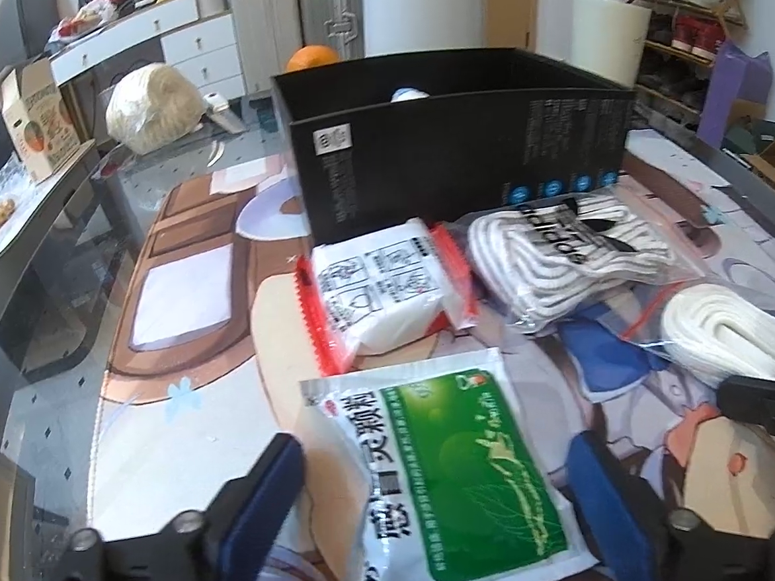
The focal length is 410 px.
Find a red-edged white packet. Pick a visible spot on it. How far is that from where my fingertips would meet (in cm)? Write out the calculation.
Where the fingertips would meet: at (437, 434), depth ~ 13.1 cm
Red-edged white packet: at (383, 293), depth ~ 13.8 cm
Forward = object depth - fingertip depth = 13.8 - 13.1 = 0.7 cm
Right of the fingertips ~ -1.8 cm
Down from the fingertips ~ -4.7 cm
Straight-line distance = sqrt(forward**2 + right**2 + down**2) = sqrt(0.7**2 + (-1.8)**2 + (-4.7)**2) = 5.1 cm
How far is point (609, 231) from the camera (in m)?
0.161
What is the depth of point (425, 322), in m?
0.140
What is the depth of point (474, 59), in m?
0.233
